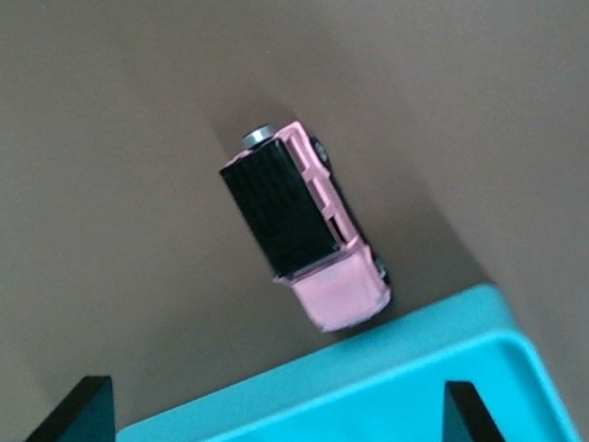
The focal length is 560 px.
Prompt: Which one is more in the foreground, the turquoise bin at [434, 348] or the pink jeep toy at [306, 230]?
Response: The turquoise bin.

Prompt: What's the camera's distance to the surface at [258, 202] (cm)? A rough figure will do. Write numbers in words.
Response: Thirty-two centimetres.

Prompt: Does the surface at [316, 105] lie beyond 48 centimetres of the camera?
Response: No.

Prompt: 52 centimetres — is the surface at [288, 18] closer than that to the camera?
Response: Yes.

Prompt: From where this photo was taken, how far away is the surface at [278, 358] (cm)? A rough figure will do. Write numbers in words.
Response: Thirty-nine centimetres.

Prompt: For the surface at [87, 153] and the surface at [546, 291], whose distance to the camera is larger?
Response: The surface at [87, 153].

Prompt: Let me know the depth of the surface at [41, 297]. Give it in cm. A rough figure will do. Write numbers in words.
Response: Forty-three centimetres.

